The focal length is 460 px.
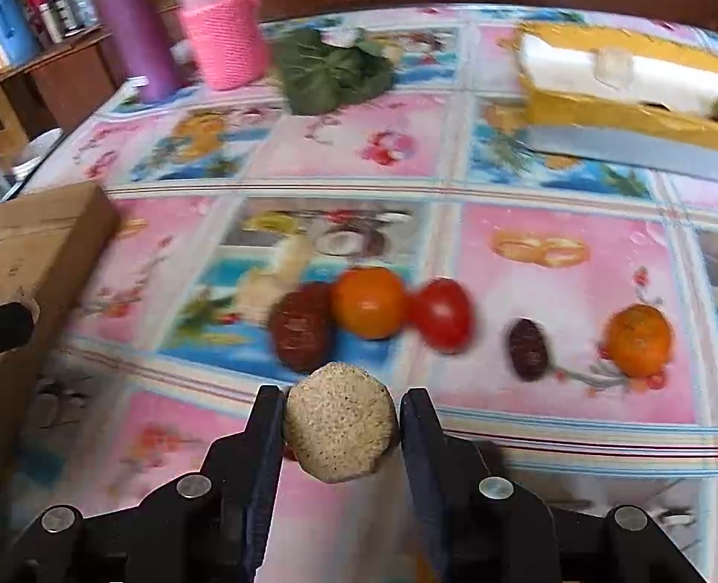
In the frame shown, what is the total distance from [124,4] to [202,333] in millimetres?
413

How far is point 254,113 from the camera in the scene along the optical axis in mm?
393

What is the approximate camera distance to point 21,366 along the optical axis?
0.688 ft

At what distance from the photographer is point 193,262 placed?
0.268m

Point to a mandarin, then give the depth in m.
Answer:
(639,340), 0.160 m

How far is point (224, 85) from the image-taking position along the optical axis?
44.0 cm

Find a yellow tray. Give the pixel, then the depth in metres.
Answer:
[679,132], 0.224 metres

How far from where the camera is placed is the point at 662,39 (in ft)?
1.054

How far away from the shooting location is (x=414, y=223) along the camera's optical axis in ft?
0.840

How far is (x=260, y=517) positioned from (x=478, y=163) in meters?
0.261

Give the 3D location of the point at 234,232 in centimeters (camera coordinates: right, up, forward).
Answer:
(-7.8, 3.7, 27.9)

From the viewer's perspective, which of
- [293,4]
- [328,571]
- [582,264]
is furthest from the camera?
[293,4]

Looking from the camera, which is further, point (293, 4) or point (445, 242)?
point (293, 4)

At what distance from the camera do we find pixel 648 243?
0.218 m

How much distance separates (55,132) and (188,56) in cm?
160.2

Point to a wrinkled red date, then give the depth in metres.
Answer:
(300, 336), 0.193 metres

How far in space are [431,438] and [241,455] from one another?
0.042m

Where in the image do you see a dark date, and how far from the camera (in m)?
(528, 348), 0.179 m

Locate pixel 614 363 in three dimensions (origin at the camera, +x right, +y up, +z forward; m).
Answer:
(0.114, -0.032, 0.180)

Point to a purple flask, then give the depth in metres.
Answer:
[125,13], 0.391 metres

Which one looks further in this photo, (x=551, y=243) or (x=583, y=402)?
(x=551, y=243)

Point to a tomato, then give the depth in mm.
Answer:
(441, 314), 186 mm

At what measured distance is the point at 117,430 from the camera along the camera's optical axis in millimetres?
197
